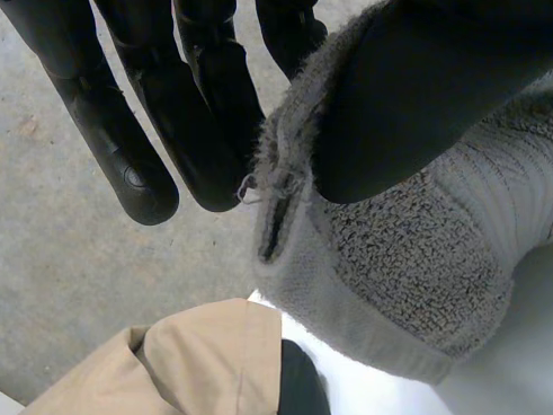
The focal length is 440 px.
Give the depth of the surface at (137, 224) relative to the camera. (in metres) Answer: around 0.663 metres
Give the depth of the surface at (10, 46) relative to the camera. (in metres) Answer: around 0.607 metres
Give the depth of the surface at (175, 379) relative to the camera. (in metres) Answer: around 0.343 metres
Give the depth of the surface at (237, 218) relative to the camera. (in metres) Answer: around 0.701 metres
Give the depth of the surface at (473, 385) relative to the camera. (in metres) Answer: around 0.263 metres
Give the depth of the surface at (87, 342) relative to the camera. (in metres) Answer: around 0.655 metres
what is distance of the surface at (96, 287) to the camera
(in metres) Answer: around 0.654 metres
